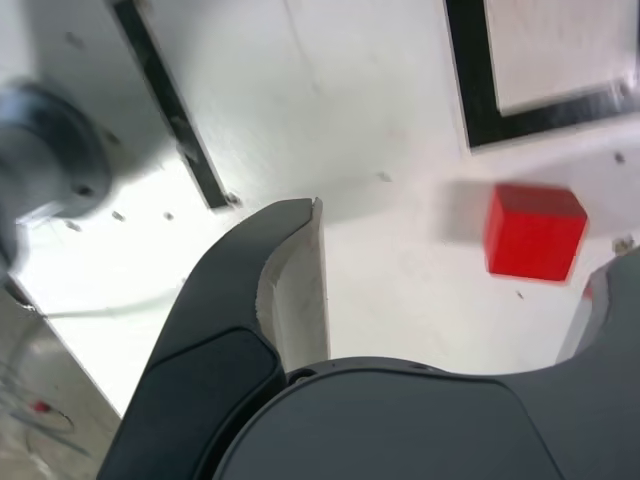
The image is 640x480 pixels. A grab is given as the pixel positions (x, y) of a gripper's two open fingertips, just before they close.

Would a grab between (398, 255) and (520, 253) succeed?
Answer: No

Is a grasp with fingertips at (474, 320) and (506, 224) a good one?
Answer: No

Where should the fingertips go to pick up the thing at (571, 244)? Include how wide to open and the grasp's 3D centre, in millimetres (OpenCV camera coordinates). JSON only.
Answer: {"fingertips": [[464, 201], [592, 228]], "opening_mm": 70, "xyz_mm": [120, -15, 222]}

